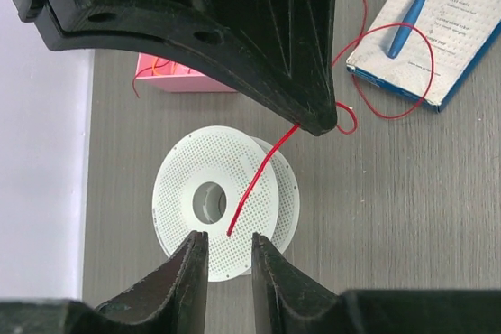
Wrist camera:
<question>Please say distance from gripper finger tip until the white spool at 204,176. [centimetres] Roughly is fine.</question>
<answer>32 cm.</answer>
<question>For alignment with the pink box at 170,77, would you move the gripper left or right?</question>
<answer>Left.</answer>
<question>How far does the hand have to reach forward to get level with the pink box in centimetres? Roughly is fine.</question>
<answer>37 cm.</answer>
